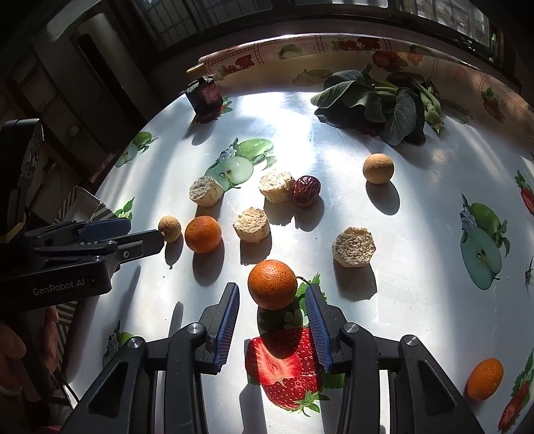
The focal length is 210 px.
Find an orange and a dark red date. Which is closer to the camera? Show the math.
Orange: pixel (271, 284), depth ≈ 11.7 cm
Dark red date: pixel (306, 191), depth ≈ 15.4 cm
Depths: 11.7 < 15.4
Closer: orange
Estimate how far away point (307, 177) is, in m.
0.16
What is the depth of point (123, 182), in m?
0.28
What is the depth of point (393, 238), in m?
0.14
